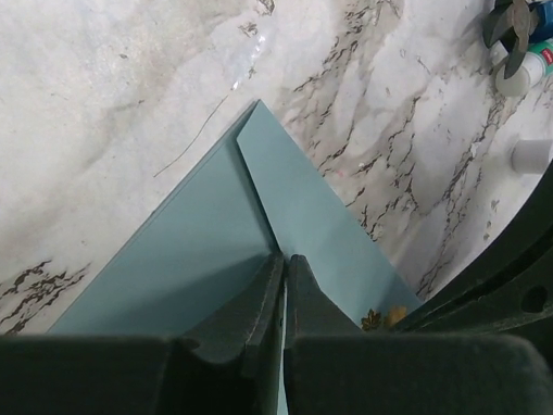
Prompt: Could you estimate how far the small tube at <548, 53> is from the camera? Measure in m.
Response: 0.212 m

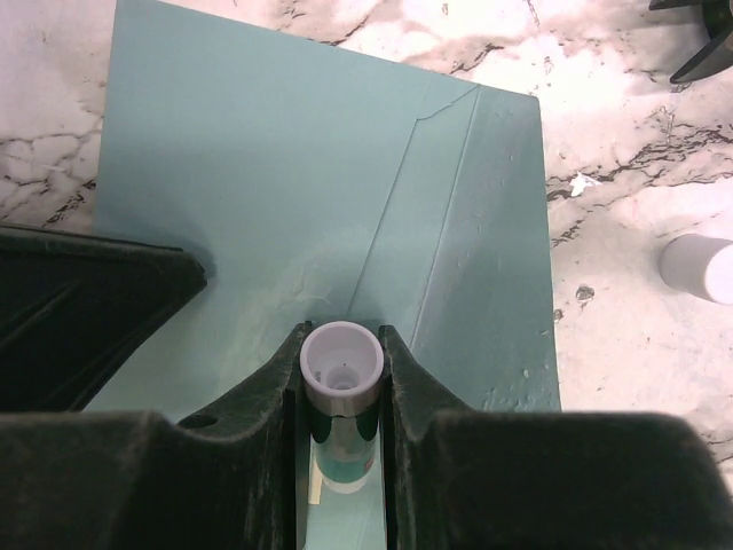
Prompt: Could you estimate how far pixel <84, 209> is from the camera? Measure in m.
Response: 0.142 m

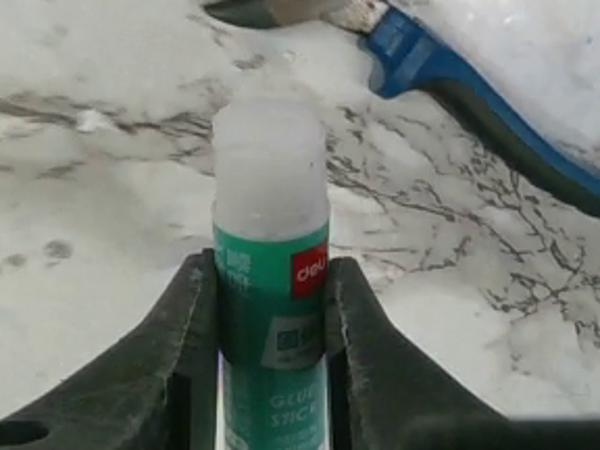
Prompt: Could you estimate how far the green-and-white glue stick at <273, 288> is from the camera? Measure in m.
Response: 0.133 m

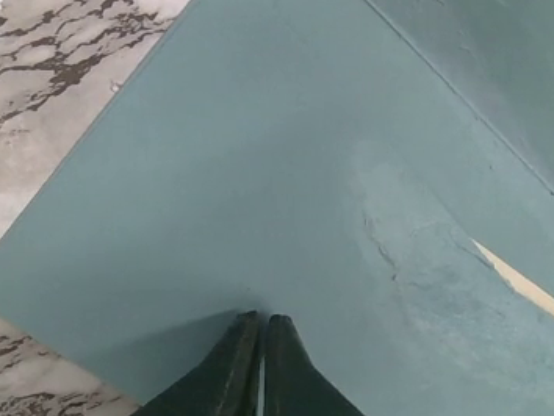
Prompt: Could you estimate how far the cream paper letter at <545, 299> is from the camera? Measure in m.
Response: 0.173 m

